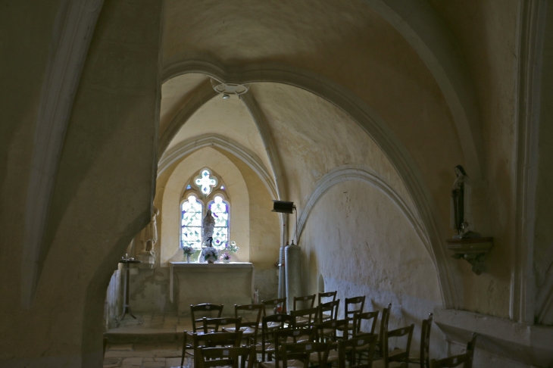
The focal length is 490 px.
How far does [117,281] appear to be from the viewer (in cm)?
1030

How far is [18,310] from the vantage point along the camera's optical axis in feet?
10.4

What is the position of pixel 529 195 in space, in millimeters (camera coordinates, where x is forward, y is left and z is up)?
(4344, -2227, -103)

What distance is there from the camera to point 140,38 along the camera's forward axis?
3492 millimetres

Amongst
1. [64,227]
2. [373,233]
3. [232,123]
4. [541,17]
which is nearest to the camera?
[64,227]

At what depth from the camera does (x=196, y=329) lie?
6.69 m

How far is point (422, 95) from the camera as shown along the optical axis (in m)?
5.68

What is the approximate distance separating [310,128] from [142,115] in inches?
231

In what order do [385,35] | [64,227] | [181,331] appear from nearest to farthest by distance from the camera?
[64,227]
[385,35]
[181,331]

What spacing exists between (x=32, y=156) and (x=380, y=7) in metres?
3.49

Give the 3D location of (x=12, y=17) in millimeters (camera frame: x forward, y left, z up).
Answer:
(3285, 1754, 1105)

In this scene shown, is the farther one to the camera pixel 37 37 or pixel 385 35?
pixel 385 35

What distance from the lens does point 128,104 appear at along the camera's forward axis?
3414 millimetres

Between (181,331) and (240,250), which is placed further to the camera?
(240,250)

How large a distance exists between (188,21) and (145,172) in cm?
322

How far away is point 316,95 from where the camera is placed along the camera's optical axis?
733 centimetres

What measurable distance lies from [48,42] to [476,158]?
402 centimetres

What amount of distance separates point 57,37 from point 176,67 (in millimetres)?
3422

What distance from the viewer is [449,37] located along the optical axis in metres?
5.08

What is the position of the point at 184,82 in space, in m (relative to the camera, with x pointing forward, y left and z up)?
(8.51, 1.58, 1.75)

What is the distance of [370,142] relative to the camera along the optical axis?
731 cm

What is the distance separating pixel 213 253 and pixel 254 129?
3.17 meters

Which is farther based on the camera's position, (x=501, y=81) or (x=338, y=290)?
(x=338, y=290)
